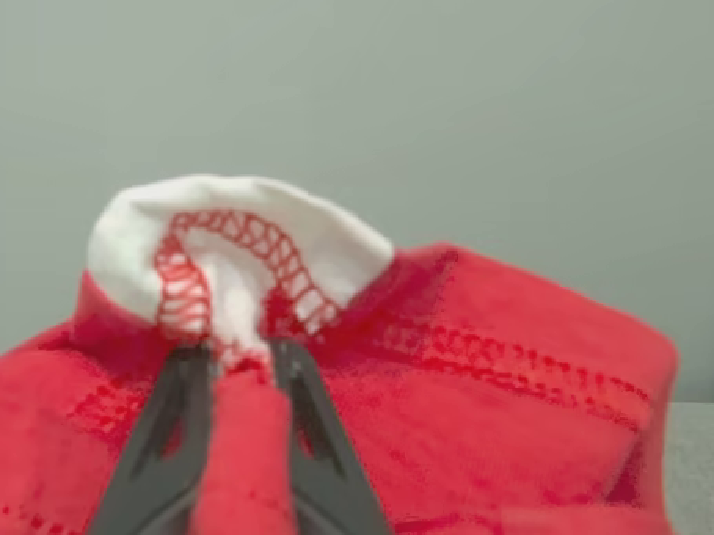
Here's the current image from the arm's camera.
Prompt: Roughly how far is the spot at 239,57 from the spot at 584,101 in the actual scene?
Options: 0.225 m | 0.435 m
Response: 0.225 m

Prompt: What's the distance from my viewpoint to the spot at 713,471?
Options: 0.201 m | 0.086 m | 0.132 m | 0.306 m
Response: 0.306 m

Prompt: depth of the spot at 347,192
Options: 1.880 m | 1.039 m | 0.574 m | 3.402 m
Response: 0.574 m

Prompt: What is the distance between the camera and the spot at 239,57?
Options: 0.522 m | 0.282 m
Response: 0.522 m

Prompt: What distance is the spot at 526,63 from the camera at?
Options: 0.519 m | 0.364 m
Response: 0.519 m

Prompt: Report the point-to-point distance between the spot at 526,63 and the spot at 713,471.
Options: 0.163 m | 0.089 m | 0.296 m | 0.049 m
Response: 0.296 m

